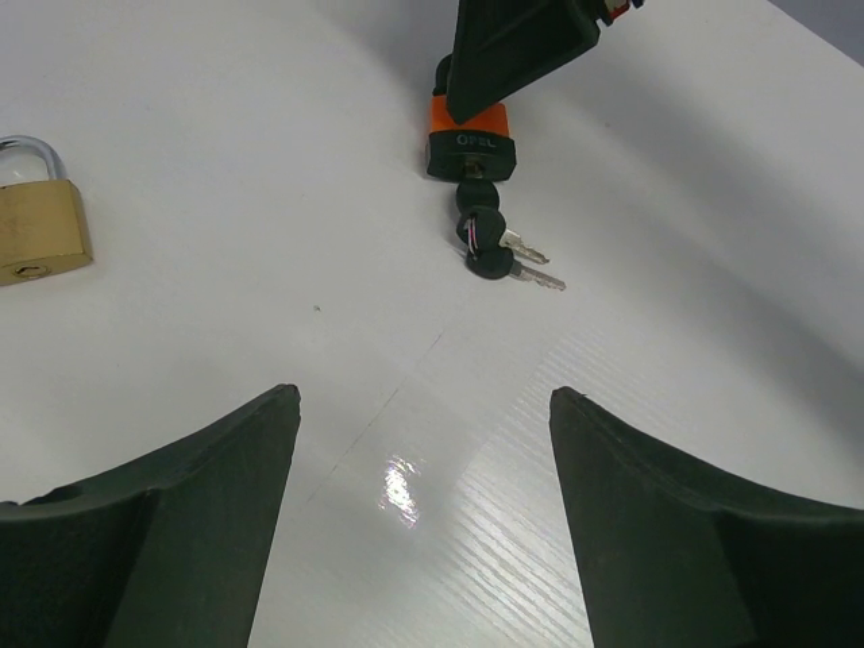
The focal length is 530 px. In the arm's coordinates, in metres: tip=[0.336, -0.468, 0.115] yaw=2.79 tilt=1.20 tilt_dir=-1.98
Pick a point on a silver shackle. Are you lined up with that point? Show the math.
Silver shackle: at (31, 145)
Going straight down, the gripper lands at: (392, 438)
Gap right in the picture ≈ -0.183 m
Gap up in the picture ≈ 0.138 m
Picture right, in the arm's axes = (cos(yaw), sin(yaw)) = (cos(2.79), sin(2.79)) = (-0.939, 0.344)
Picture up, in the arm's axes = (-sin(yaw), cos(yaw)) = (-0.344, -0.939)
Move = gap right · picture right + gap up · picture up = -0.183 · (-0.939, 0.344) + 0.138 · (-0.344, -0.939) = (0.124, -0.193) m
Target = tip + move = (0.336, -0.468) + (0.124, -0.193) = (0.460, -0.661) m
Length of the move = √(0.124² + (-0.193)²) = 0.229 m
Lined up (within 0.02 m)? 0.229 ≥ 0.02, so no
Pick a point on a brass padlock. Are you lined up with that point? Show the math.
Brass padlock: at (43, 226)
Going straight down, the gripper lands at: (392, 438)
Gap right in the picture ≈ -0.161 m
Gap up in the picture ≈ 0.088 m
Picture right, in the arm's axes = (cos(yaw), sin(yaw)) = (cos(2.79), sin(2.79)) = (-0.939, 0.344)
Picture up, in the arm's axes = (-sin(yaw), cos(yaw)) = (-0.344, -0.939)
Move = gap right · picture right + gap up · picture up = -0.161 · (-0.939, 0.344) + 0.088 · (-0.344, -0.939) = (0.121, -0.138) m
Target = tip + move = (0.336, -0.468) + (0.121, -0.138) = (0.457, -0.606) m
Length of the move = √(0.121² + (-0.138)²) = 0.184 m
Lined up (within 0.02 m)? 0.184 ≥ 0.02, so no
